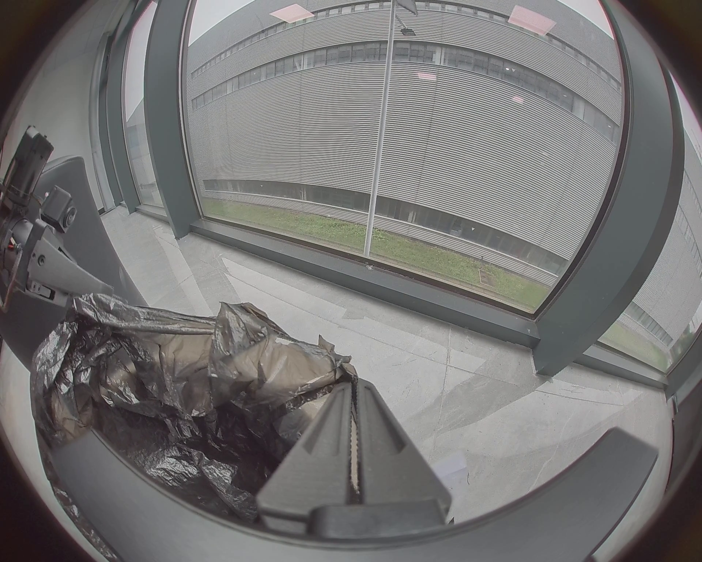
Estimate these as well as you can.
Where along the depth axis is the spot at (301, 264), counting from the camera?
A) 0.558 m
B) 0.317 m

A) 0.558 m

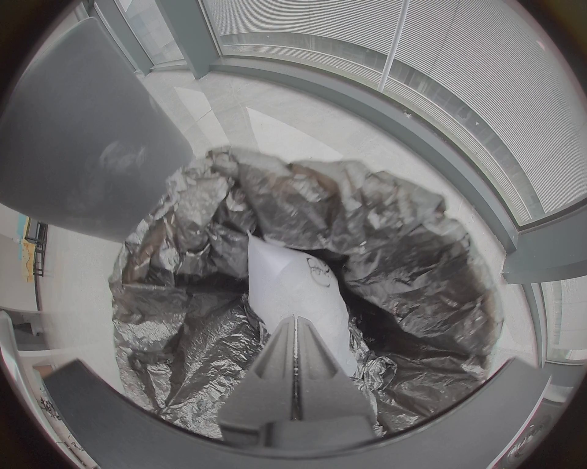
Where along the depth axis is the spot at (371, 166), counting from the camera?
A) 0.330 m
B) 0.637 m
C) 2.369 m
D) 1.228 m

A) 0.330 m

